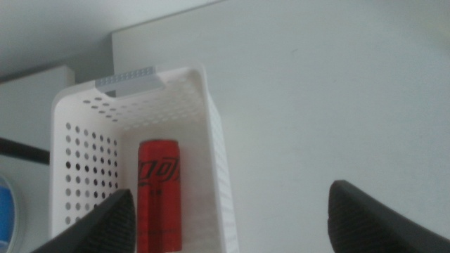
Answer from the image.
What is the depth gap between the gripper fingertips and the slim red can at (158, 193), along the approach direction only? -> 23.8 cm.
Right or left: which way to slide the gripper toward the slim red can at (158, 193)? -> Left.
